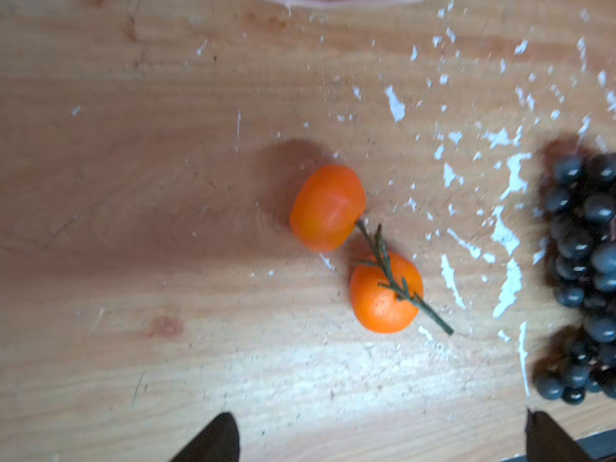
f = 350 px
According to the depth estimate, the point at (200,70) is 201 millimeters from the camera.
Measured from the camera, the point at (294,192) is 206 millimeters away.
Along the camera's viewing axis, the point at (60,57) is 196 millimeters out.
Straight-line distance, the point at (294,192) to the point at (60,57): 124 millimeters.
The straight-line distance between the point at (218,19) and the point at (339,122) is 81 millimeters.
